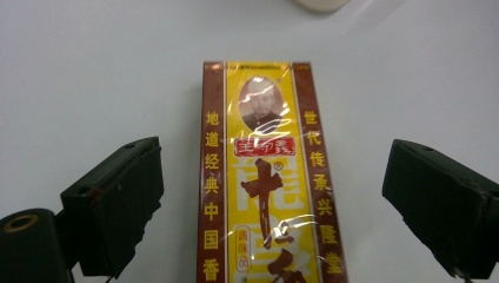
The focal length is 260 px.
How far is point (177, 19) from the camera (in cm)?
18.1
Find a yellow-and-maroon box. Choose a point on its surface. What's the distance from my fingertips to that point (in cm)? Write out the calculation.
Where the fingertips would meet: at (271, 158), depth: about 11.4 cm
Yellow-and-maroon box: at (268, 238), depth: about 10.1 cm
Forward = object depth - fingertip depth = 10.1 - 11.4 = -1.3 cm
Right of the fingertips: about -0.2 cm
Down from the fingertips: about 3.1 cm
Distance = sqrt(forward^2 + right^2 + down^2) = sqrt((-1.3)^2 + (-0.2)^2 + 3.1^2) = 3.4 cm
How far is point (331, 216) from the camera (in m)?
0.106
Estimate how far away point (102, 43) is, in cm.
16.8
